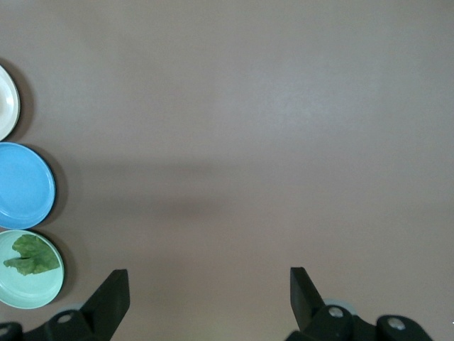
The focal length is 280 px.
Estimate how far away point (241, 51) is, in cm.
55.8
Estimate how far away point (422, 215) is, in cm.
58.9
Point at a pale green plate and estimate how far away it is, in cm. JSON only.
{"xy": [30, 291], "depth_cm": 66.1}
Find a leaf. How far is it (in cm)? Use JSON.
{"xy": [38, 259], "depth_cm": 64.4}
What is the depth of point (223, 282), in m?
0.640
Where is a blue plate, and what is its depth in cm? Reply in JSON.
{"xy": [27, 184], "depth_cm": 62.5}
